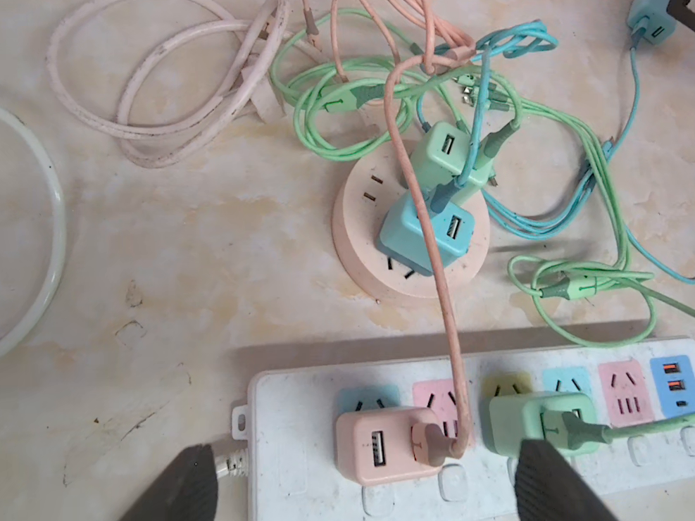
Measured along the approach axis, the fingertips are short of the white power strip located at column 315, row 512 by 8 centimetres.
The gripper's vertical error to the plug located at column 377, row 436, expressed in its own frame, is 9 centimetres down.
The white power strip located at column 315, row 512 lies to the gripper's left.
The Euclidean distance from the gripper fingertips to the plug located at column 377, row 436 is 12 centimetres.
